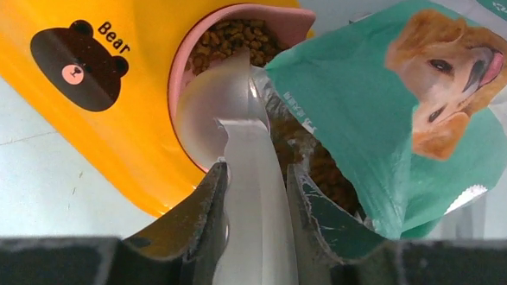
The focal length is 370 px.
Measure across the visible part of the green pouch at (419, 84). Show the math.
Real span ≈ 13.9 cm
Endpoints: (388, 8), (463, 192)
Apparent span = √((463 - 388)² + (192 - 8)²) = 199 px
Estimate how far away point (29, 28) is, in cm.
19.3
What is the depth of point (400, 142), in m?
0.19
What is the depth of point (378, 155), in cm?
18.9
